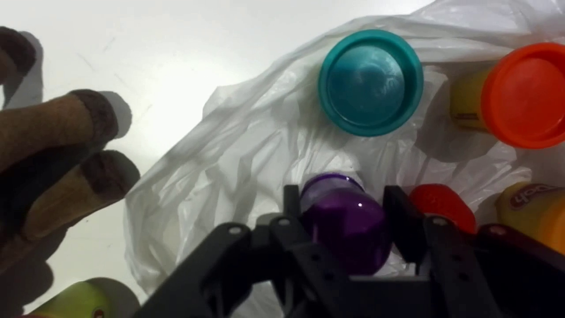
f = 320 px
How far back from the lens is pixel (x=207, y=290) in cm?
9.0 centimetres

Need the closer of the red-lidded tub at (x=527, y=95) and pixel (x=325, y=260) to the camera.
pixel (x=325, y=260)

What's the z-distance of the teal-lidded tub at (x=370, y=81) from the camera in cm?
16.1 centimetres

